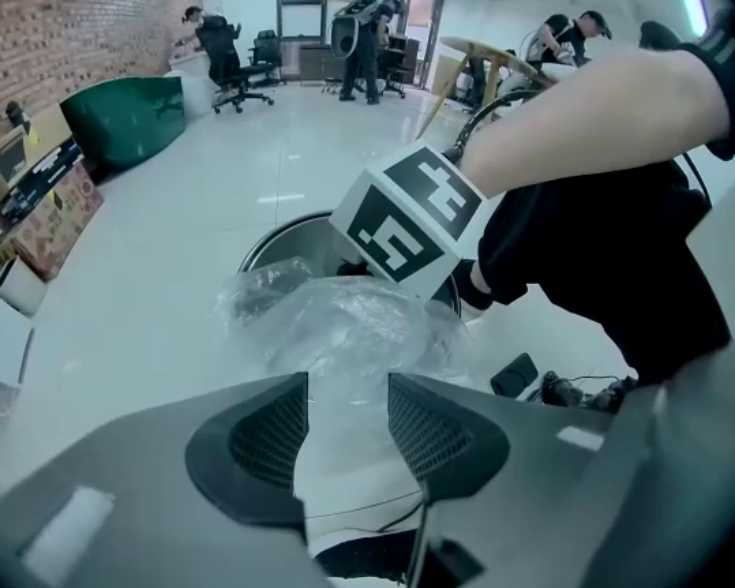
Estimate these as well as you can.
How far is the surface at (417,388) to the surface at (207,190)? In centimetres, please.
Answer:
about 108.1 cm
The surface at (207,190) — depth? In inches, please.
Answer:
about 27.5 in
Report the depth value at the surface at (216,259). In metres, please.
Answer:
about 0.535 m
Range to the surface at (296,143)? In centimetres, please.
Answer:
about 101.6 cm
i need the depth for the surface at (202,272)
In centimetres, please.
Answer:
about 50.6 cm
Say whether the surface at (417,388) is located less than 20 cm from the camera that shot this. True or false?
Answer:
true
